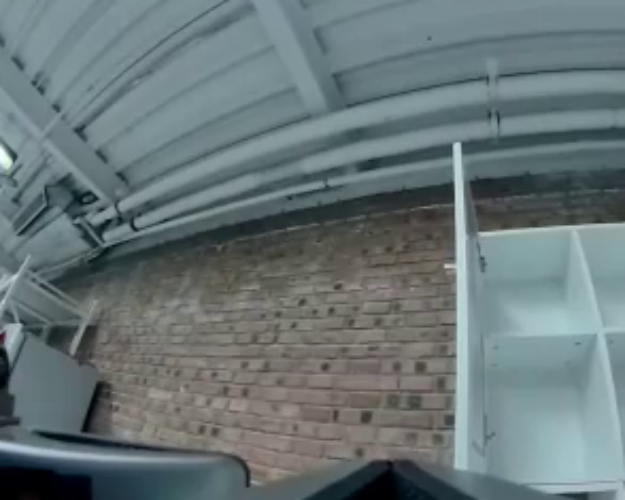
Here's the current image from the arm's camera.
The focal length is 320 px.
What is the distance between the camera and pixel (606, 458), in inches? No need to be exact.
The camera is 14 inches from pixel (606, 458).
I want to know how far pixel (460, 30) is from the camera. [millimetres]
Looks like 1233 millimetres.
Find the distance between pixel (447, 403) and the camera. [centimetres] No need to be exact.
Its depth is about 84 centimetres.
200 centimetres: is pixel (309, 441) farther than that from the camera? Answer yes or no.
No
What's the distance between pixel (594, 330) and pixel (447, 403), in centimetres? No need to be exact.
~50 centimetres
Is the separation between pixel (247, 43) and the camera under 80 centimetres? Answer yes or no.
No
